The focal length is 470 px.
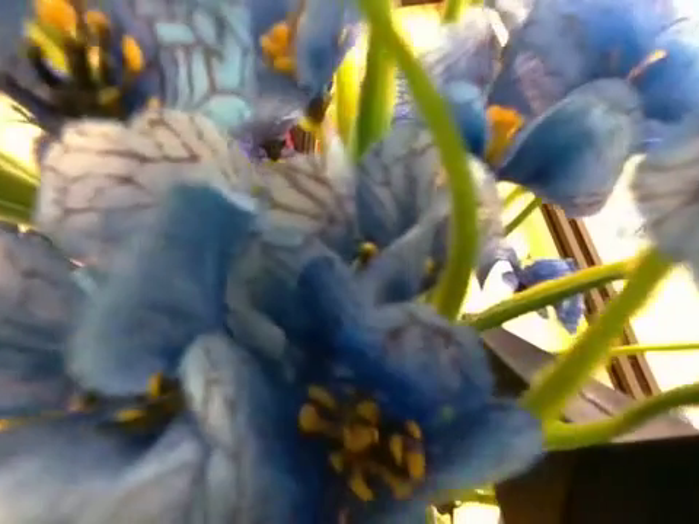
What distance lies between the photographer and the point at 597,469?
0.055 meters

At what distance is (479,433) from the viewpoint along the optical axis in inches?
2.57

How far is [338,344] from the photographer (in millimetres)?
71

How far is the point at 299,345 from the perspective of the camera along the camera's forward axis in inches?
2.92

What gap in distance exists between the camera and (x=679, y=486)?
4.2 centimetres

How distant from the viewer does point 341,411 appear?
7.0 cm

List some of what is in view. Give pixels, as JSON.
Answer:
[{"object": "blue blooms", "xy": [337, 291]}]
